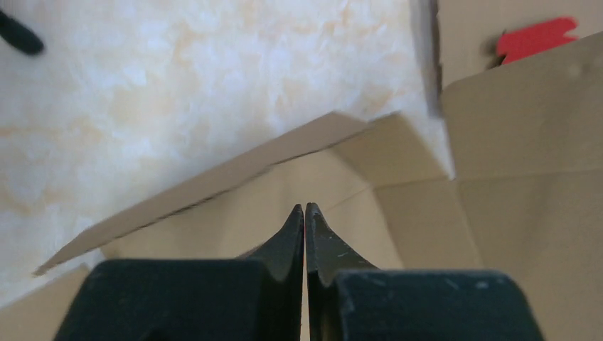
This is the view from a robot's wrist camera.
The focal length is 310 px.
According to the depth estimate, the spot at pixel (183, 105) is 27.1 centimeters from the camera.
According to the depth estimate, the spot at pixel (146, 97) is 26.2 centimeters from the camera.
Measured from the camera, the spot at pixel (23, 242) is 22.3 centimeters away.
